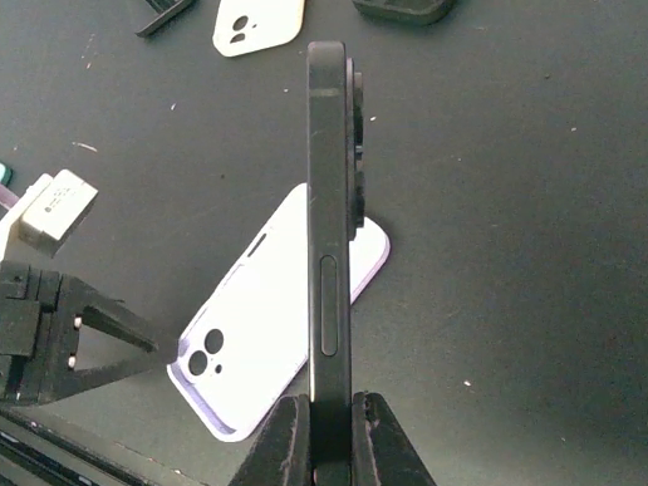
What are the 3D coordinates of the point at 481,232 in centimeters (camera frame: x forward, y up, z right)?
(26.0, 0.5, 8.3)

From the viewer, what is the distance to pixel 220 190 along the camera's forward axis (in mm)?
352

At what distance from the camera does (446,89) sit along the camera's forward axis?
11.77 inches

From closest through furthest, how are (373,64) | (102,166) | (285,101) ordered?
(373,64)
(285,101)
(102,166)

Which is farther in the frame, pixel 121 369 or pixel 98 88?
pixel 98 88

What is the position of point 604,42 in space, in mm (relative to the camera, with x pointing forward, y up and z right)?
(266, 108, 151)

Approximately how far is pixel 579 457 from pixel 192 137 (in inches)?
12.83

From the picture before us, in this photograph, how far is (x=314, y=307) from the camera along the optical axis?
0.088m

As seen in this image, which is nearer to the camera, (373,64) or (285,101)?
(373,64)

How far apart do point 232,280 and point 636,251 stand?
0.733ft

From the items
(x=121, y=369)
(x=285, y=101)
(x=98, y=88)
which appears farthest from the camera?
(x=98, y=88)

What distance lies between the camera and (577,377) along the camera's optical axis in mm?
219

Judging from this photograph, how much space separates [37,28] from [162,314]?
0.443 metres

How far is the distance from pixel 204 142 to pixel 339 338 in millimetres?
319

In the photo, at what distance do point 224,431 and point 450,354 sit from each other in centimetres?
13.8

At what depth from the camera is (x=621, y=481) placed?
20.0 centimetres

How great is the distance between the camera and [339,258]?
89mm

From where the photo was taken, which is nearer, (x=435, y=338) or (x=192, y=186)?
(x=435, y=338)

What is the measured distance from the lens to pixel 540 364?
0.227m

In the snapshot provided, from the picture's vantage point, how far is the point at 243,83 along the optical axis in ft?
1.246

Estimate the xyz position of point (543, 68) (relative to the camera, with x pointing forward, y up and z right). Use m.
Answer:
(0.276, 0.098, 0.122)

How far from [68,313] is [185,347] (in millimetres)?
80

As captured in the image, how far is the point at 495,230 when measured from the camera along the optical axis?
0.845ft
